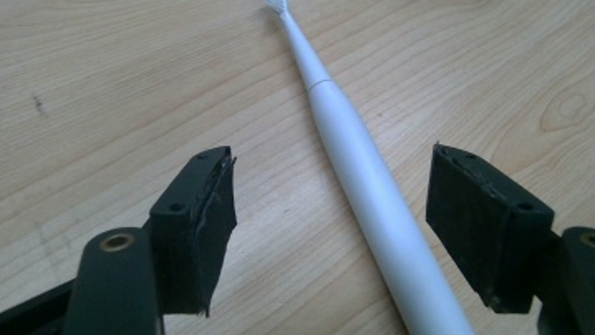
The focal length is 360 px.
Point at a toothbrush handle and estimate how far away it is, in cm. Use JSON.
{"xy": [436, 320], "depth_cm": 15.3}
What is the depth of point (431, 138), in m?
0.212
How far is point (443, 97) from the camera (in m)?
0.224
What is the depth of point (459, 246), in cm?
8.7
